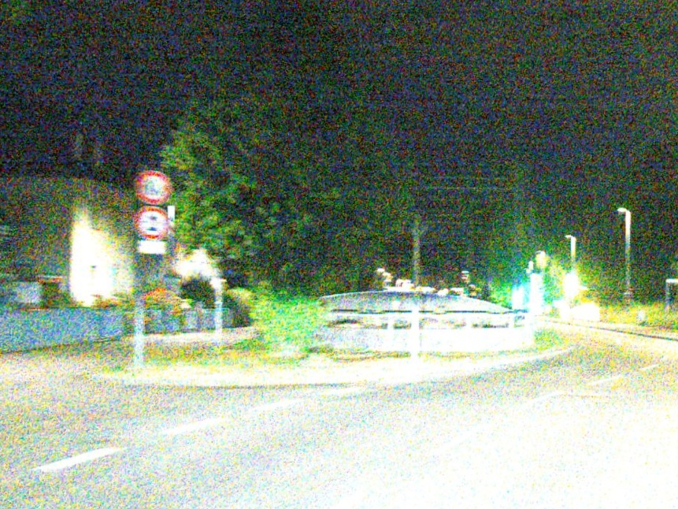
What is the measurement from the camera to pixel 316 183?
2704cm

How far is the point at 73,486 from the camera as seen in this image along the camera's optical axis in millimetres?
10811

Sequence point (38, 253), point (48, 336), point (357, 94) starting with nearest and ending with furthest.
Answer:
point (357, 94), point (48, 336), point (38, 253)

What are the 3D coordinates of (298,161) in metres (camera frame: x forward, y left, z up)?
(27.13, 0.84, 1.85)

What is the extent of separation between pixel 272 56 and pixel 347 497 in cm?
2094

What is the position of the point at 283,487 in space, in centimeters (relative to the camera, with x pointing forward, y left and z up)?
(1047, 44, -181)

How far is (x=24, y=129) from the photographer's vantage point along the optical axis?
57.9 metres

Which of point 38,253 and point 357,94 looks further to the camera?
point 38,253

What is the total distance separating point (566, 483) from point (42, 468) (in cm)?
487

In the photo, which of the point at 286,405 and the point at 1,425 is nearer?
the point at 1,425

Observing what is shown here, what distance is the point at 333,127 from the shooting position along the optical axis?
2785cm

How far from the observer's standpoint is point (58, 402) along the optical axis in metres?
19.5

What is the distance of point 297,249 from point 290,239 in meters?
0.64

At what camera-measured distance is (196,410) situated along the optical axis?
58.5ft

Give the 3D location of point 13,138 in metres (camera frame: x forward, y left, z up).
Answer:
(57.64, 13.97, 4.80)

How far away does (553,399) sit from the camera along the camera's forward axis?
20.1 m

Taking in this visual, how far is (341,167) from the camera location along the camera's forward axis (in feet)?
91.3

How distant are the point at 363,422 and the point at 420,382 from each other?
753 centimetres

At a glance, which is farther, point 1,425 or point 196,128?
point 196,128

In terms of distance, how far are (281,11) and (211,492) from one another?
19.7 metres

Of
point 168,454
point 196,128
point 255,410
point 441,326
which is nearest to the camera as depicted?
point 168,454

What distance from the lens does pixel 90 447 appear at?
44.8 feet

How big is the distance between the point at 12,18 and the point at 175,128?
38.5 feet
